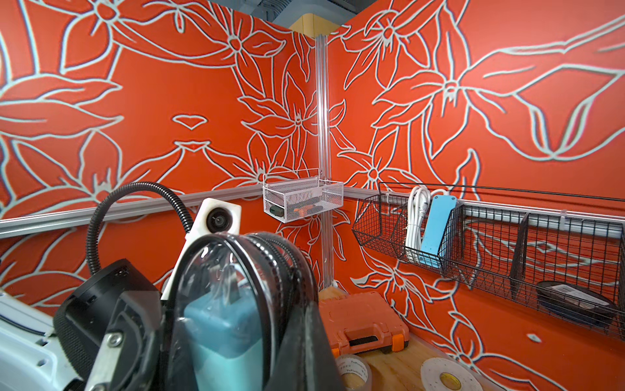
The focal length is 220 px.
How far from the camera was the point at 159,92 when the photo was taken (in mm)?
557

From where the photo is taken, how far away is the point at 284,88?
77.6cm

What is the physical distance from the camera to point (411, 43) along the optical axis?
0.591 m

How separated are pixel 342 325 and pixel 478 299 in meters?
0.357

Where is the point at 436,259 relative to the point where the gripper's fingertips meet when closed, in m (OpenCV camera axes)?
(0.280, 0.088, 0.373)

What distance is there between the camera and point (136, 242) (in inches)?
21.93

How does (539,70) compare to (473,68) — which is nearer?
(539,70)

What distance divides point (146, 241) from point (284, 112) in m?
0.557

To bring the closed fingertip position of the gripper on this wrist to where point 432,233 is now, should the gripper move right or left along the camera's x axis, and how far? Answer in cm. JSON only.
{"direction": "right", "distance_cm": 29.0}

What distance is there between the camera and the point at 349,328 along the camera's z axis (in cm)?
62.4

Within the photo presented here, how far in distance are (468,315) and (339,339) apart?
0.344 meters

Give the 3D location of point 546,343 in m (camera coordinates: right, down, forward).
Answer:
(0.508, 0.301, 0.460)

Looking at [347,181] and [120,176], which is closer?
[120,176]

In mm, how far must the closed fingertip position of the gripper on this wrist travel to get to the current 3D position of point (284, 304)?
11

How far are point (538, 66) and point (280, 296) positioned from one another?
618 mm

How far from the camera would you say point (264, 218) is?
2.551 feet

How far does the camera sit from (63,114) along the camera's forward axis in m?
0.461

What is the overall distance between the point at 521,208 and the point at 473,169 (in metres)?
0.119

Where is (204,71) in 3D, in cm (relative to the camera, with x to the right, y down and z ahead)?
(-28.4, -31.3, 61.4)

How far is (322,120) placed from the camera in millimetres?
871

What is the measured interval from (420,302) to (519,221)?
1.170 ft

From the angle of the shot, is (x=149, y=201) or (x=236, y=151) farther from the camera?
(x=236, y=151)

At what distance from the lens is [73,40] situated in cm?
45.9

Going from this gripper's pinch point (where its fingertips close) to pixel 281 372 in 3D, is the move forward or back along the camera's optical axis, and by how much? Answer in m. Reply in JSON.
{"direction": "back", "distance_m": 0.034}

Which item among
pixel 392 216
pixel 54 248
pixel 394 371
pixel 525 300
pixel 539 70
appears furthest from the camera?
pixel 392 216

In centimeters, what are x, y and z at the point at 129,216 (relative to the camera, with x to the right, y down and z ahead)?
(-42.8, 5.8, 53.0)

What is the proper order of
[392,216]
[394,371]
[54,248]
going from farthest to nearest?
[392,216] → [394,371] → [54,248]
